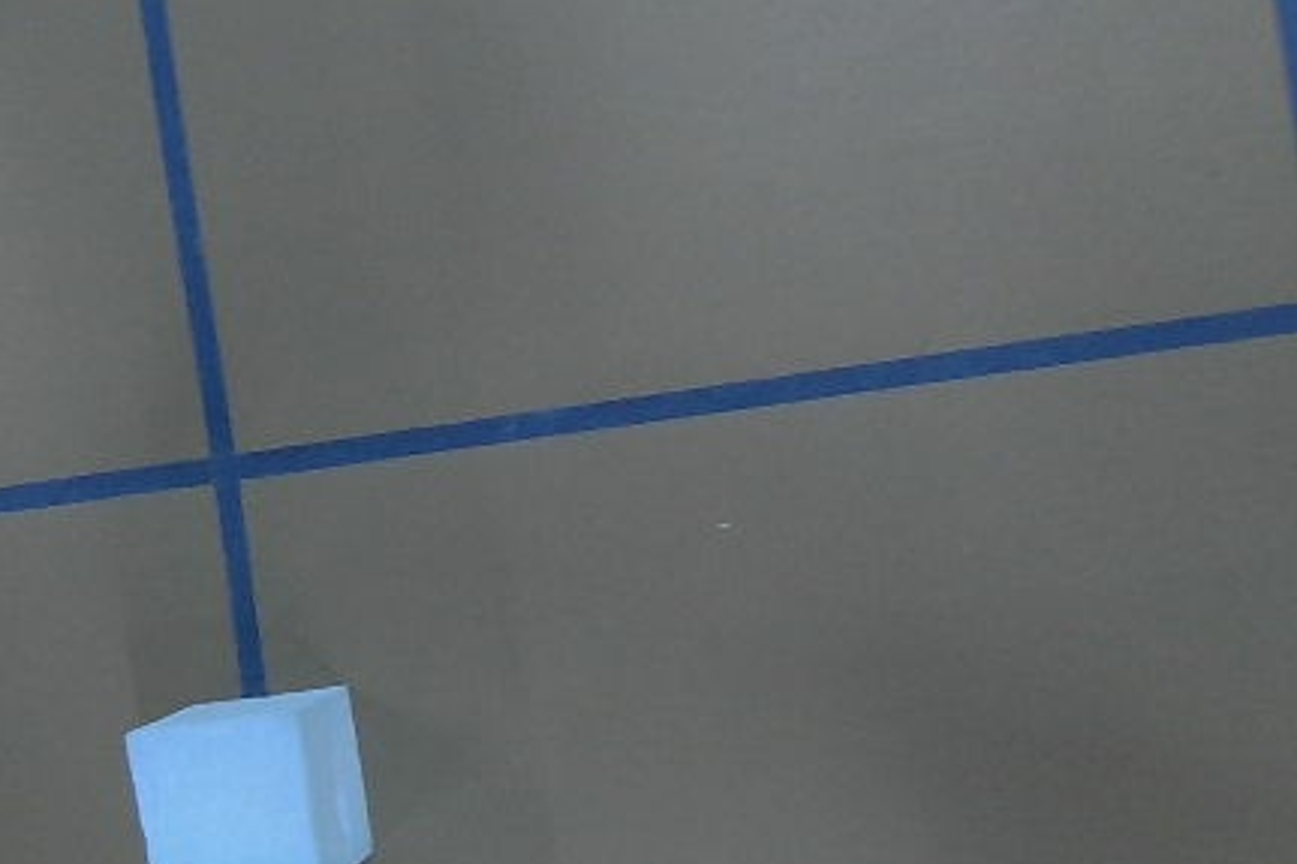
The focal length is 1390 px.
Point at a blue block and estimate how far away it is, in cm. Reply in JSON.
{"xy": [254, 814], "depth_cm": 44.6}
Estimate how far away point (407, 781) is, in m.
0.505
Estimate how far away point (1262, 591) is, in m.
0.468
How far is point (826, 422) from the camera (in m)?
0.487
